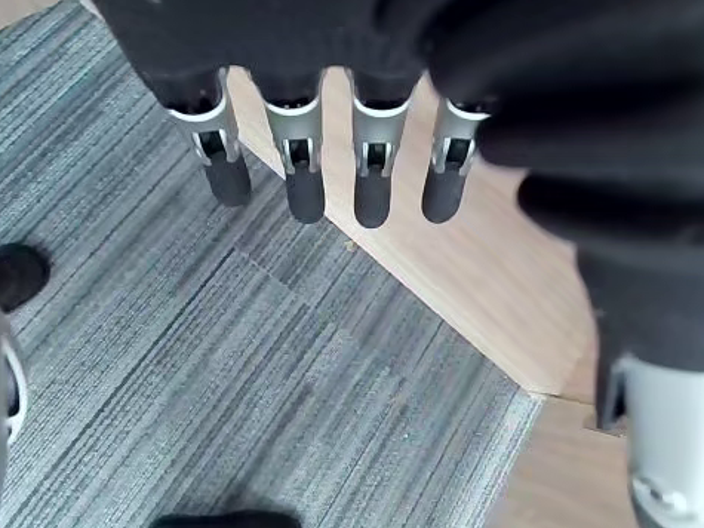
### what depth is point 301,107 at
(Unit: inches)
5.2

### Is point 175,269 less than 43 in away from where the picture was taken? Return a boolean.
True

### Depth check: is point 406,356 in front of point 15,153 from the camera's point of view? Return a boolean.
False

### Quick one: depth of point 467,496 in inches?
26.1

